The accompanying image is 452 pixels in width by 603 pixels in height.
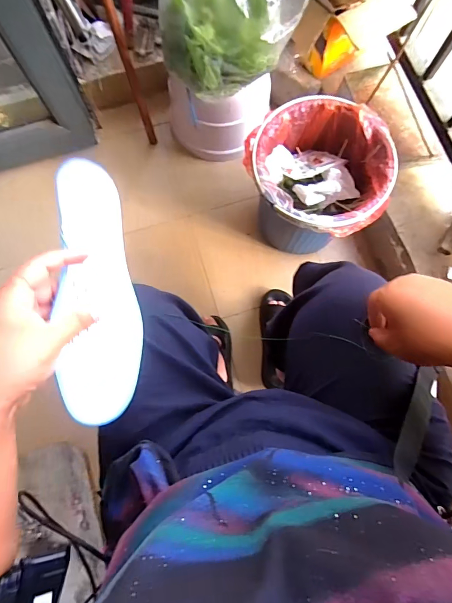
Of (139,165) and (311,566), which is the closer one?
(311,566)

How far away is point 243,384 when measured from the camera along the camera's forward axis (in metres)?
0.92

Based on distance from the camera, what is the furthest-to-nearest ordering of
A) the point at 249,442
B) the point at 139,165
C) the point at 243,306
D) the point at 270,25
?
the point at 139,165 > the point at 243,306 > the point at 270,25 > the point at 249,442

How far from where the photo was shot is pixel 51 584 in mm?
279

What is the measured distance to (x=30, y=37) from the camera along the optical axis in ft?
2.39

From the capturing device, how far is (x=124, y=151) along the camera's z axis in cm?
106.8

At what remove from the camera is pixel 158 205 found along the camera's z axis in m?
1.04

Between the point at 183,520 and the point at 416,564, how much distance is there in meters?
0.13

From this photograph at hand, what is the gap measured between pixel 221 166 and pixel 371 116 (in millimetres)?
438

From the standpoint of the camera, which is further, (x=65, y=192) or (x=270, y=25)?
(x=270, y=25)

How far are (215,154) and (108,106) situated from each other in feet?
1.10

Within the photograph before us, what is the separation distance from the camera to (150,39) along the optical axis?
100.9 cm

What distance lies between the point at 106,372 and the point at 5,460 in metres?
0.10

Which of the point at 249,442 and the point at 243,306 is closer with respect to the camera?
the point at 249,442

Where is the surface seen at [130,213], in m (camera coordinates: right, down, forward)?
(-0.271, -0.251, 1.029)

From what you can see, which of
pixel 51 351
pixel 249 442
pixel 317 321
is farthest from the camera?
pixel 317 321

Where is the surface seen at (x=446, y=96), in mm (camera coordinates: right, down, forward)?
(557, -519, 915)

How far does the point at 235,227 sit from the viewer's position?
101.9 cm

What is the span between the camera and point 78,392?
0.30m

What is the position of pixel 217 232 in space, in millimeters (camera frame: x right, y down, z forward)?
(-23, -193, 1012)

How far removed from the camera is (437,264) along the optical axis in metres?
0.86

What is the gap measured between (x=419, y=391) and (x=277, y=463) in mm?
198

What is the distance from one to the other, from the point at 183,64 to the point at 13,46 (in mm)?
336
